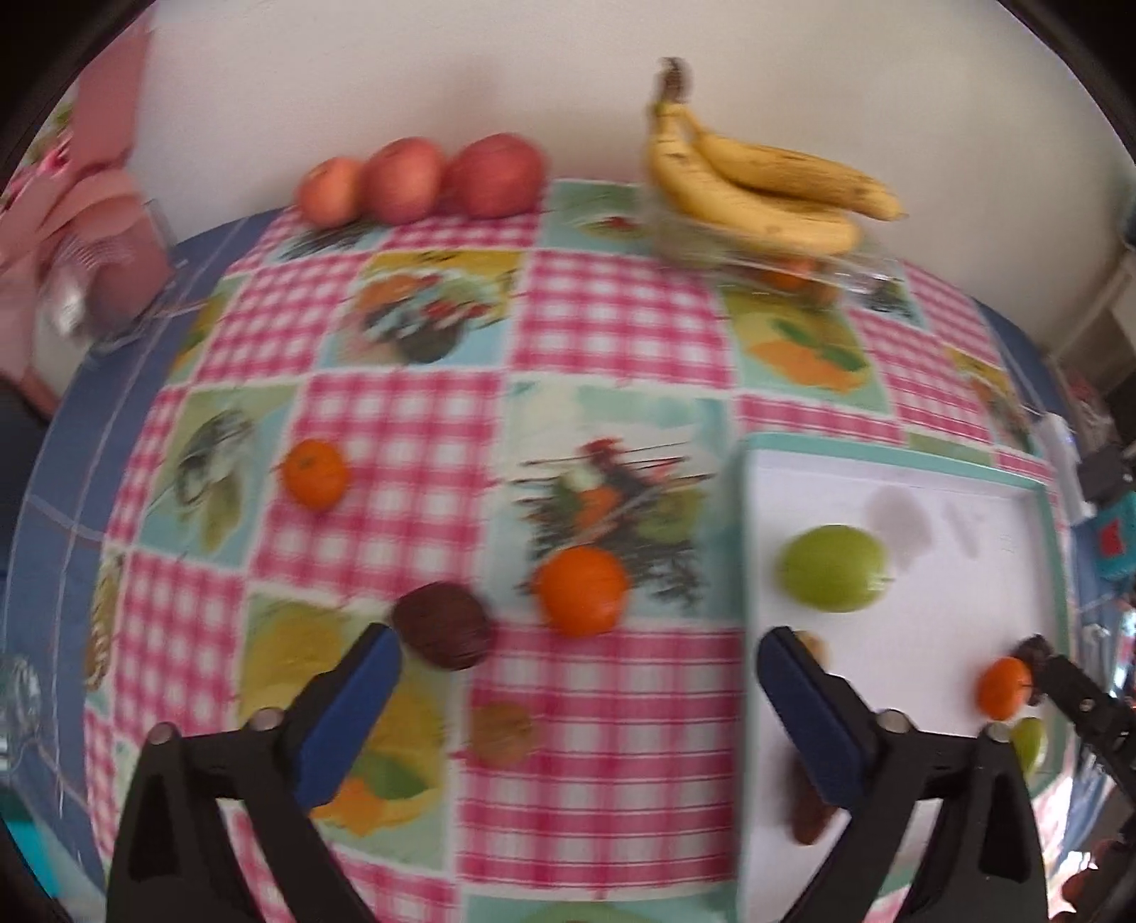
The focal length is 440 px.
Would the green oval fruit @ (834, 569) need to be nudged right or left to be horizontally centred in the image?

Left

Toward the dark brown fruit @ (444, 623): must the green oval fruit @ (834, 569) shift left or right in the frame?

Left

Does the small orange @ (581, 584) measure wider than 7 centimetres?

No

